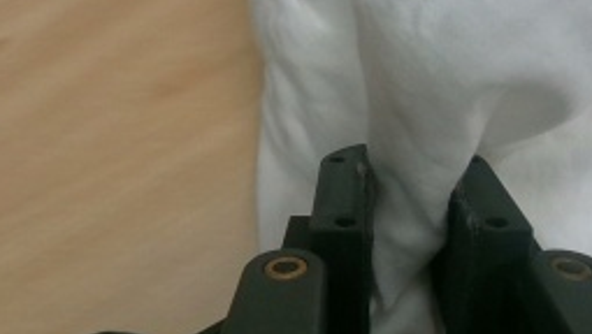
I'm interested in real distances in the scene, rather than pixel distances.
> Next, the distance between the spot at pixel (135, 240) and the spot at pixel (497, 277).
roughly 10.6 centimeters
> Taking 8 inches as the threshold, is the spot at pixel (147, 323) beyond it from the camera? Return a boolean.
false
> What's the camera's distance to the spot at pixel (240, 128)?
It's roughly 15.5 centimeters from the lens.
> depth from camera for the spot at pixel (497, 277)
That's 7.6 centimeters.
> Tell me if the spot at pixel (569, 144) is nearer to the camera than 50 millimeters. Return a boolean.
false
